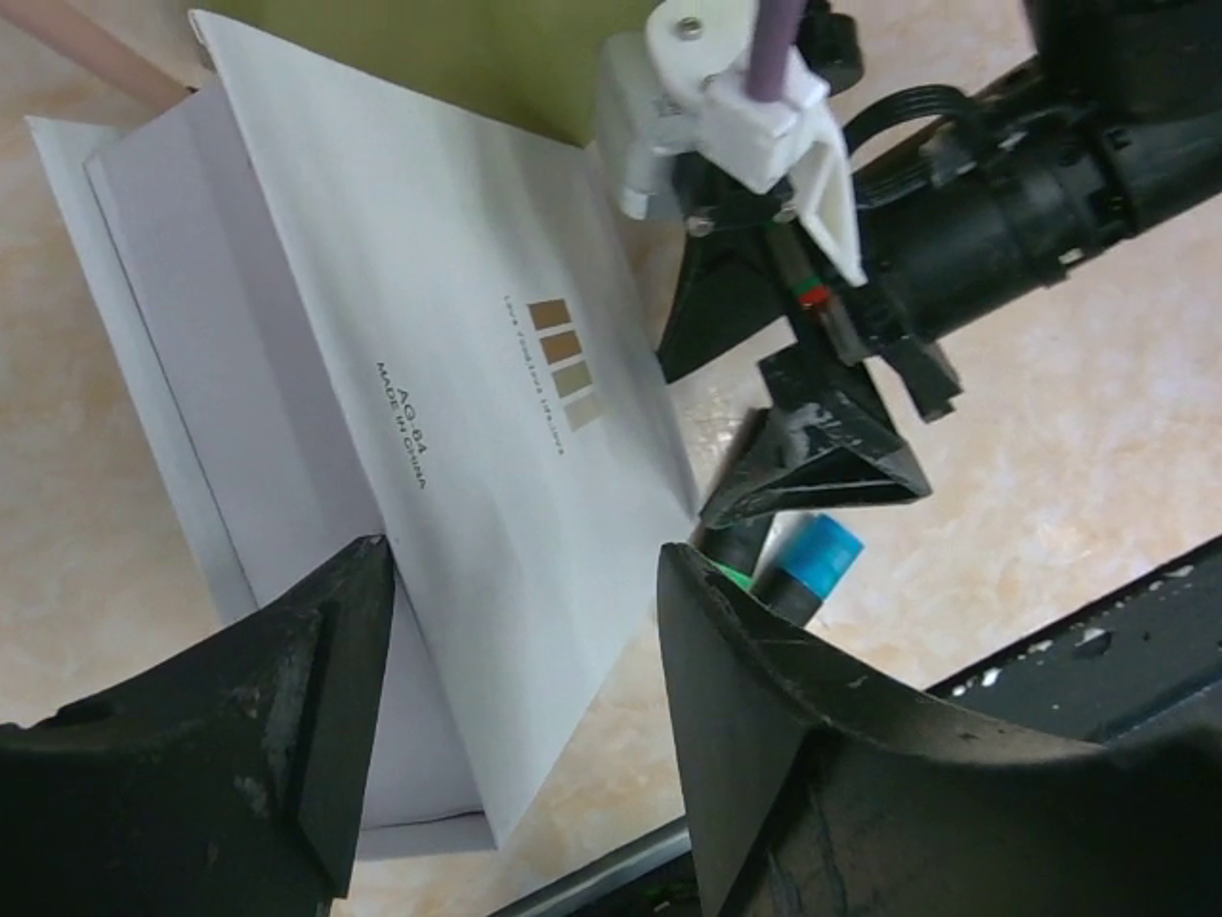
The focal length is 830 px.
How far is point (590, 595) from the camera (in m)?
0.224
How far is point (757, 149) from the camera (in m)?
0.173
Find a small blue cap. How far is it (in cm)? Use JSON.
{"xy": [818, 558], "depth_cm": 36.8}
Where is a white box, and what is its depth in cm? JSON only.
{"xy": [340, 239], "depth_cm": 15.9}
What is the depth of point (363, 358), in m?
0.157
